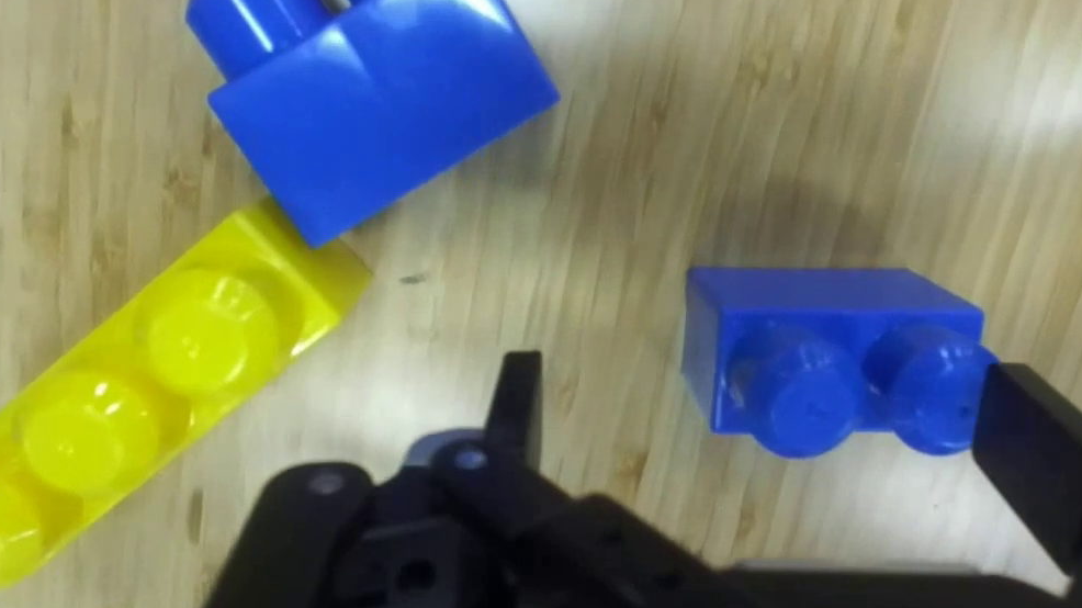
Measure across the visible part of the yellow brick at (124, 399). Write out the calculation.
Actual size ≈ 3.0 cm
Opposite edges: (77, 344), (174, 458)
Size in pixels = √((174 - 77)² + (458 - 344)²) = 150 px
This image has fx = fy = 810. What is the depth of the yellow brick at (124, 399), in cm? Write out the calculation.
Depth = focal length × actual size / size in pixels = 810 × 3.0 / 150 = 16.2 cm
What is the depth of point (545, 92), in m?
0.17
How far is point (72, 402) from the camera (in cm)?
15.2
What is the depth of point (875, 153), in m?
0.21
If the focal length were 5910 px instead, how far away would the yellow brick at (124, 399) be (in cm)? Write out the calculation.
Depth = focal length × actual size / size in pixels = 5910 × 3.0 / 150 = 118.2 cm
